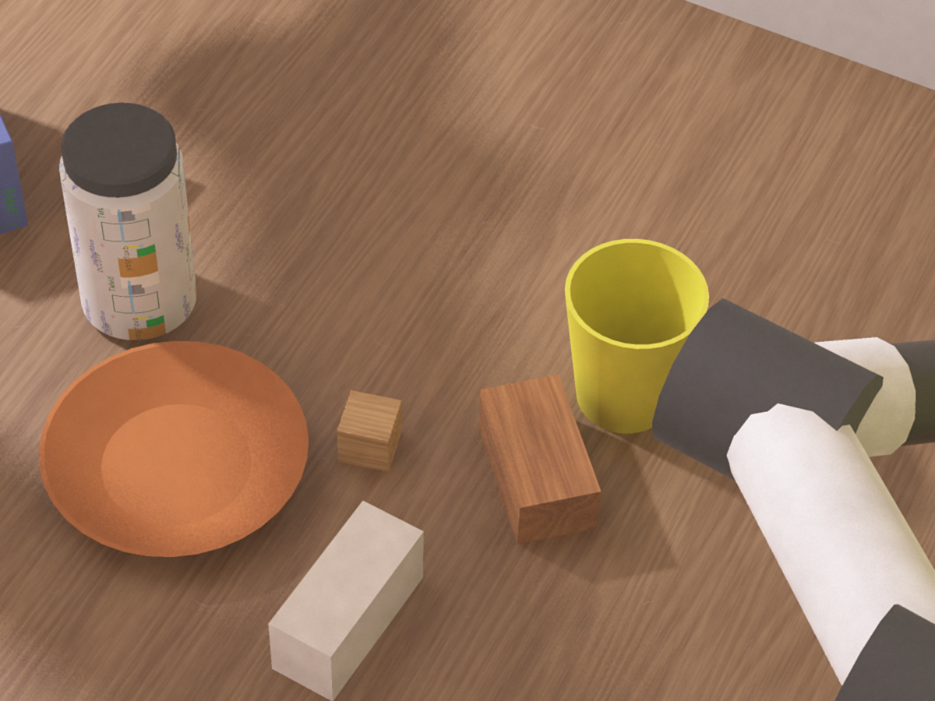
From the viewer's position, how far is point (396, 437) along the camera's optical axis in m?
1.404

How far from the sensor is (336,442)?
4.643 ft

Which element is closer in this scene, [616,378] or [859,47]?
[616,378]

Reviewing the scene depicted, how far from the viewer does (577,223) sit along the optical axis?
153.3 cm

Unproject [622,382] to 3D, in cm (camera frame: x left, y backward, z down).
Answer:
(-9.2, -137.4, 1.9)

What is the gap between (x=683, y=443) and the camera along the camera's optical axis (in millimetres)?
1138

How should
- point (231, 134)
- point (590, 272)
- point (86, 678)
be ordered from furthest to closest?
1. point (231, 134)
2. point (590, 272)
3. point (86, 678)

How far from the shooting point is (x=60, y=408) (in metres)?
1.399

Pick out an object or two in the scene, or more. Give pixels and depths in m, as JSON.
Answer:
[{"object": "block", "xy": [538, 459], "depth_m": 1.364}]

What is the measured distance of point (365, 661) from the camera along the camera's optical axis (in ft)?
4.324

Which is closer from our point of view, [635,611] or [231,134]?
[635,611]

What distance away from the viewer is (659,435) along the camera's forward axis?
1148mm

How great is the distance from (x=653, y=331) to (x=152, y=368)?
0.311m

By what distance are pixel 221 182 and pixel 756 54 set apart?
0.393 meters

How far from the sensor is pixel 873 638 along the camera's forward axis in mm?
981

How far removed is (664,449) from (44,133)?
1.588 ft

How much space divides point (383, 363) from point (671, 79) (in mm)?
324

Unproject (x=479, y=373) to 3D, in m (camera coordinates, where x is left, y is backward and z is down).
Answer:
(-0.008, -1.451, 0.014)
